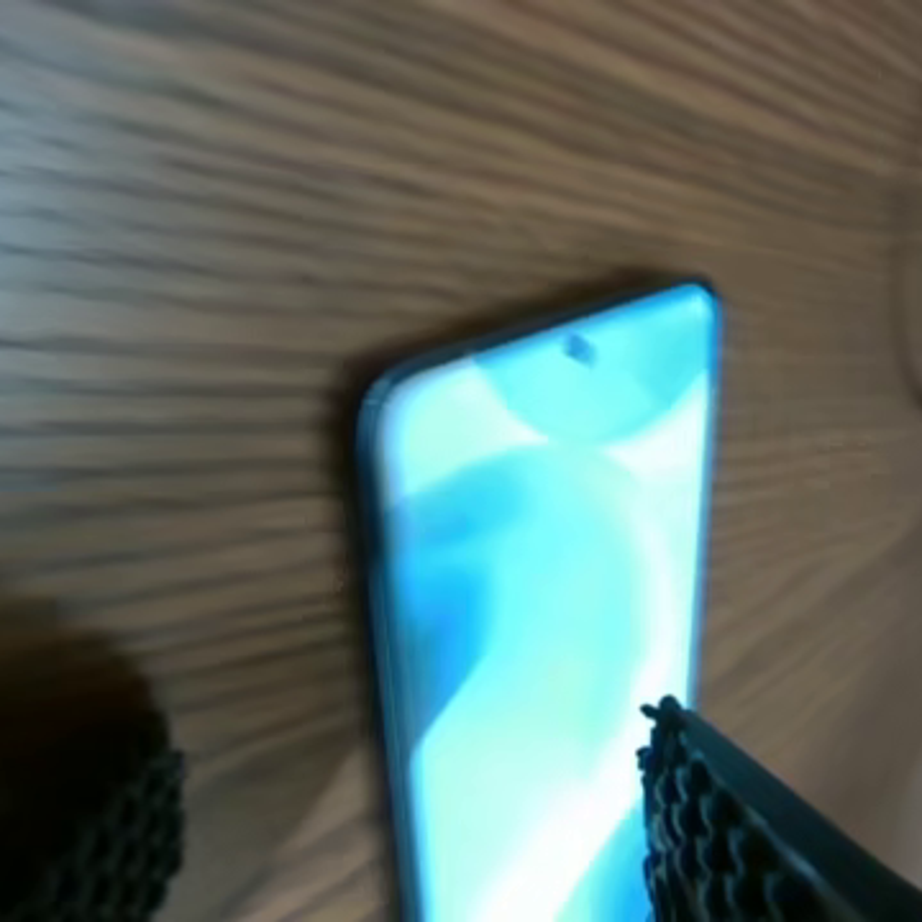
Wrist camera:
The forward distance from the fingertips along the approach axis to the phone near (x=533, y=431) is 3.4cm.
The side offset from the fingertips to the phone near (x=533, y=431) works out to 2.1cm right.
The gripper, to aim squarely at the phone near (x=533, y=431), must move in the image up.
